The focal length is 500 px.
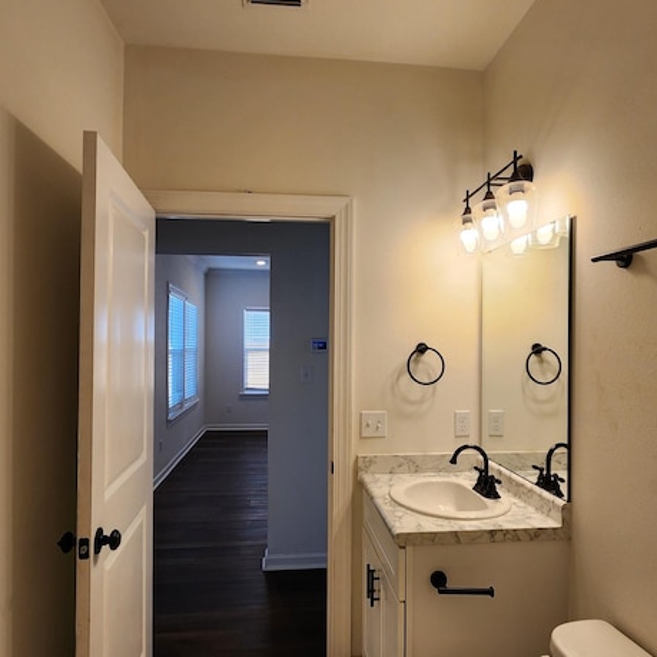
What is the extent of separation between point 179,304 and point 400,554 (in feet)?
17.5

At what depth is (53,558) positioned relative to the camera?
1501 mm

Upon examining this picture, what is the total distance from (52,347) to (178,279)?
191 inches

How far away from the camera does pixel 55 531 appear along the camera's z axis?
1.51 meters

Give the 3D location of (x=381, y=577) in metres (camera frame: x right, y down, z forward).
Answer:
(0.19, 0.88, 1.74)

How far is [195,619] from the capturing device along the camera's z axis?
257 centimetres

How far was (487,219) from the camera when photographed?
198cm

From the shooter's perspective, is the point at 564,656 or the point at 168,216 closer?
the point at 564,656

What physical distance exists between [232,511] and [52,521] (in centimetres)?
295

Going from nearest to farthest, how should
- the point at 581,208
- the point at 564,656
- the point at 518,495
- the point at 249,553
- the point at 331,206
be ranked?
the point at 564,656 → the point at 581,208 → the point at 518,495 → the point at 331,206 → the point at 249,553

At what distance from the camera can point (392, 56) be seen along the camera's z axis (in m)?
2.17

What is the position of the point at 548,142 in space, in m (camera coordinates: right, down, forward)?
(0.75, -0.63, 1.72)

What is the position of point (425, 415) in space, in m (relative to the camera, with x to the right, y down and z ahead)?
(0.43, 0.38, 2.18)

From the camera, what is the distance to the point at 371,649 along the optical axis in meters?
1.89

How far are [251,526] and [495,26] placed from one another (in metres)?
3.57

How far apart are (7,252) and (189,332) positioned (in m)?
5.91

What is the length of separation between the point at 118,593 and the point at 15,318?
2.96 feet

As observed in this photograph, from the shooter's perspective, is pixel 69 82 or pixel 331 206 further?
pixel 331 206

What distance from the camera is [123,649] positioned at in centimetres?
163

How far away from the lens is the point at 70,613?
5.29 feet

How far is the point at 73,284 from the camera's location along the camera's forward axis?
167cm

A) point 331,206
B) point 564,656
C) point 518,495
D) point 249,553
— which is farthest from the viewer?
point 249,553

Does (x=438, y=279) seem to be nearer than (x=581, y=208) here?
No
